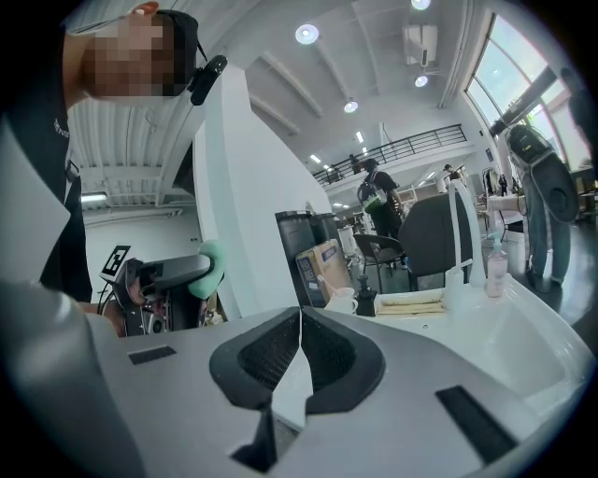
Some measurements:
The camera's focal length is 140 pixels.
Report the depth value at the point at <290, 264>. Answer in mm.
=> 1035 mm
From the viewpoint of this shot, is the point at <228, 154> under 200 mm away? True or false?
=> false
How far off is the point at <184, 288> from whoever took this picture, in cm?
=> 15.5 cm
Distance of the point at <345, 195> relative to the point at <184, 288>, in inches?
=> 244.1 in
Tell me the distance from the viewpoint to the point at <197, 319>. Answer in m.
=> 0.173 m
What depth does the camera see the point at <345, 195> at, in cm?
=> 569.4 cm
